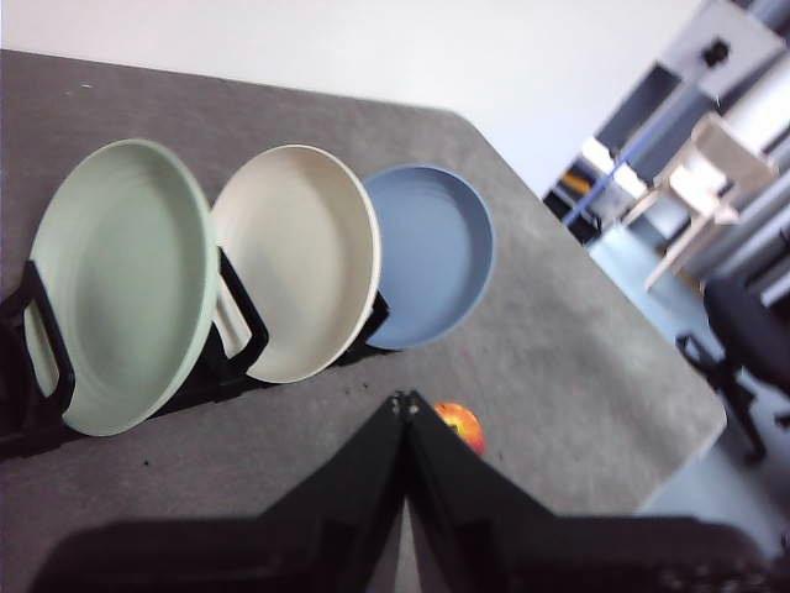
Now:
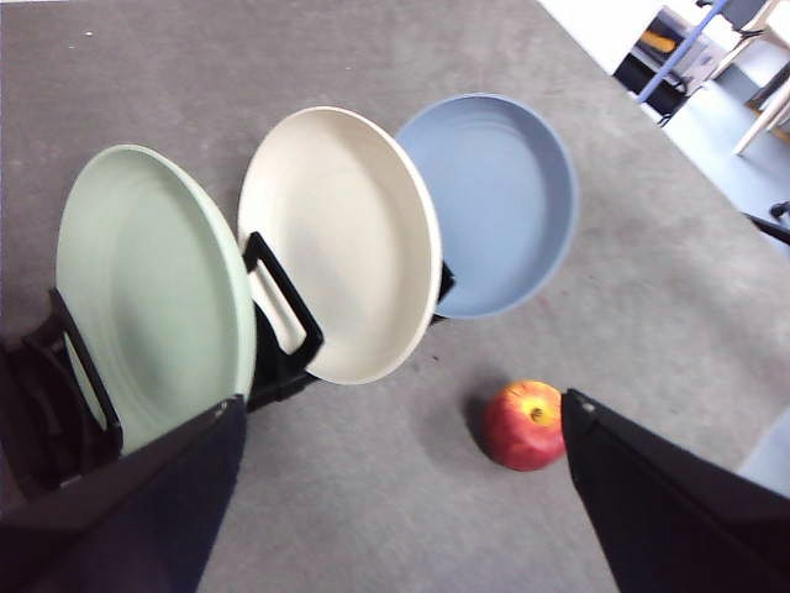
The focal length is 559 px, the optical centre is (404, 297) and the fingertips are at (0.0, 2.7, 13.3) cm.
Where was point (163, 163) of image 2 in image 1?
[162, 154]
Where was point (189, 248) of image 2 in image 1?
[166, 238]
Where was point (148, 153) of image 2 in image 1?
[148, 146]
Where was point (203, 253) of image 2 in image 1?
[178, 242]
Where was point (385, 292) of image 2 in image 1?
[328, 300]
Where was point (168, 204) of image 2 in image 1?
[154, 197]
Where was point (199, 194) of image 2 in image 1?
[188, 178]
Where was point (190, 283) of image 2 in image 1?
[160, 269]
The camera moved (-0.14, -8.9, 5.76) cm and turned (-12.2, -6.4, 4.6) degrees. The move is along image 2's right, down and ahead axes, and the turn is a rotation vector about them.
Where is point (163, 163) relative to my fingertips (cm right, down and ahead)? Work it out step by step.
Same point in image 1: (162, 154)
Lens distortion: small
With the camera's turn undone = (162, 154) rotated by (12.2, 6.4, -4.6) degrees = (202, 46)
Parallax in y = 46 - 163 = -117 px
Pixels from centre = 46 - 297 = -251 px
Depth = (focal length * move down - pixels from centre * move ahead) / parallax = (559 * (-8.9) - (-251) * 5.76) / (-117) = (-4975.1 - (-1445.76)) / (-117) = -3529.34 / (-117) = 30.2 cm
Right of the camera = (x - centre x) * depth / focal length = (163 - 404) * 30.2 / 559 = -13.0 cm
Down from the camera = (y - centre y) * depth / focal length = (163 - 297) * 30.2 / 559 = -7.2 cm
From the fingertips = (right, down, depth) - fingertips = (-13.0, -7.2, 30.2) - (0.0, 2.7, 13.3) = (-13.0, -9.9, 16.9) cm
Would the fingertips close on that exact spot? no
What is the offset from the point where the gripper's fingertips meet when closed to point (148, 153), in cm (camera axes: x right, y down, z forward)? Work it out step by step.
Same point in image 1: (148, 146)
Lens distortion: small
With the camera's turn undone = (148, 146) rotated by (12.2, 6.4, -4.6) degrees = (187, 39)
Parallax in y = 39 - 153 = -114 px
Pixels from centre = 39 - 297 = -258 px
Depth = (focal length * move down - pixels from centre * move ahead) / parallax = (559 * (-8.9) - (-258) * 5.76) / (-114) = (-4975.1 - (-1486.08)) / (-114) = -3489.02 / (-114) = 30.6 cm
Right of the camera = (x - centre x) * depth / focal length = (148 - 404) * 30.6 / 559 = -14.0 cm
Down from the camera = (y - centre y) * depth / focal length = (153 - 297) * 30.6 / 559 = -7.9 cm
From the fingertips = (right, down, depth) - fingertips = (-14.0, -7.9, 30.6) - (0.0, 2.7, 13.3) = (-14.0, -10.6, 17.3) cm
Would the fingertips close on that exact spot? no
